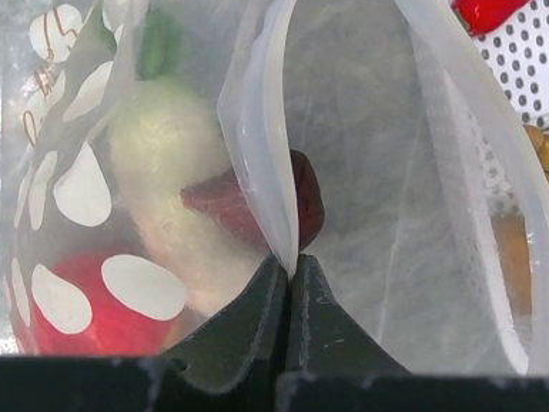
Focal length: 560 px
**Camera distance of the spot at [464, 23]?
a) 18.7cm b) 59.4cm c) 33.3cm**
c

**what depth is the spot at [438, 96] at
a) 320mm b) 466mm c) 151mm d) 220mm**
a

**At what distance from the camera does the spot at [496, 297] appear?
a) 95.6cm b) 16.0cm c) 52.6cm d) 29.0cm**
d

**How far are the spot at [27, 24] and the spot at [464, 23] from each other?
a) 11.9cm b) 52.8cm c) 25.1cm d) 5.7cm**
c

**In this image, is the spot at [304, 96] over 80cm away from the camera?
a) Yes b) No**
b

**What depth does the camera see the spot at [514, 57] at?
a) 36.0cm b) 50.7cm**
a

